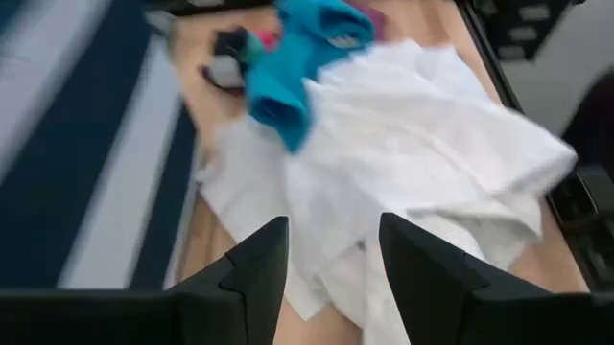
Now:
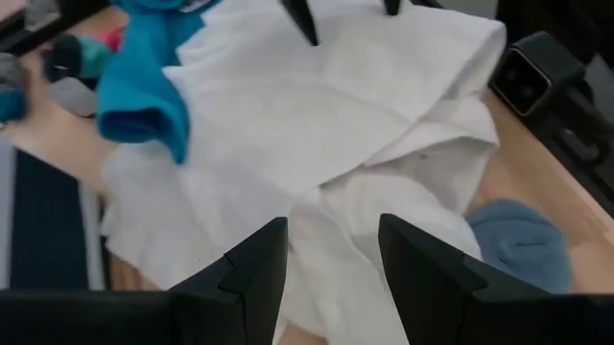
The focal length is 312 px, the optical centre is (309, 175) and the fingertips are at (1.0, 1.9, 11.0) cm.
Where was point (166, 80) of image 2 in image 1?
[302, 89]
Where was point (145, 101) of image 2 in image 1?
[291, 99]
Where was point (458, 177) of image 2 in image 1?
[499, 248]
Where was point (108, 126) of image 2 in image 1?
[255, 106]
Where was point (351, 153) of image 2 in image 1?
[434, 197]
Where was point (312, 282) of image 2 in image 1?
[370, 277]
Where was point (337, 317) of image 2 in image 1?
[380, 312]
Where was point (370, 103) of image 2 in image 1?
[460, 168]
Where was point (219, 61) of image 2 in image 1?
[356, 94]
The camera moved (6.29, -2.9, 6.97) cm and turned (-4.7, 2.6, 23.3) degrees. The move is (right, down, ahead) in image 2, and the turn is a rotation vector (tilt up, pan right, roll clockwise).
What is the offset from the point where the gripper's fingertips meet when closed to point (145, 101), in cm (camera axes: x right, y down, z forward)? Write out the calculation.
In image 1: (291, 99)
Lens distortion: small
Without the rotation = (291, 99) rotated by (4.7, -2.6, -23.3) degrees = (242, 88)
Shift in x = 242 - 145 = 97 px
Pixels from centre = 242 - 309 = -67 px
Depth = (focal length * move right - pixels from centre * move ahead) / shift = (312 * 6.29 - (-67) * 6.97) / 97 = (1962.48 - (-466.99)) / 97 = 2429.47 / 97 = 25.0 cm
Right of the camera: about -13.2 cm
Down from the camera: about -6.1 cm
From the fingertips = (right, down, depth) - fingertips = (-13.2, -6.1, 25.0) - (1.0, 1.9, 11.0) = (-14.2, -8.0, 14.0) cm
Between the fingers? no
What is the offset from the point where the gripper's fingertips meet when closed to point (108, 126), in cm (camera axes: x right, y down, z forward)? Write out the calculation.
In image 1: (255, 106)
Lens distortion: small
Without the rotation = (255, 106) rotated by (4.7, -2.6, -23.3) degrees = (211, 109)
Shift in x = 211 - 108 = 103 px
Pixels from centre = 211 - 309 = -98 px
Depth = (focal length * move right - pixels from centre * move ahead) / shift = (312 * 6.29 - (-98) * 6.97) / 103 = (1962.48 - (-683.06)) / 103 = 2645.54 / 103 = 25.7 cm
Right of the camera: about -16.8 cm
Down from the camera: about -4.0 cm
From the fingertips = (right, down, depth) - fingertips = (-16.8, -4.0, 25.7) - (1.0, 1.9, 11.0) = (-17.8, -5.9, 14.7) cm
Between the fingers? no
